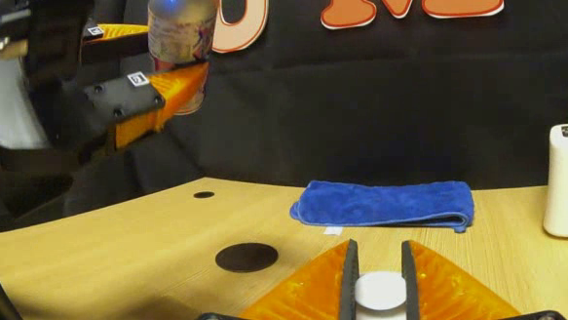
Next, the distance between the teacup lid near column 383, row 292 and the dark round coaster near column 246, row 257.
39 centimetres

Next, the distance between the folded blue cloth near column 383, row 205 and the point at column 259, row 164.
36 centimetres

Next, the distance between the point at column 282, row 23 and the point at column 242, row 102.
24 centimetres

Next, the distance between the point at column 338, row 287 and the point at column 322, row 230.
42 centimetres

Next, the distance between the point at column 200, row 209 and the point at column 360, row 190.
36 centimetres

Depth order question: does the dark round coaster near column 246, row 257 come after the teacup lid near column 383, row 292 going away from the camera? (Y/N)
Y

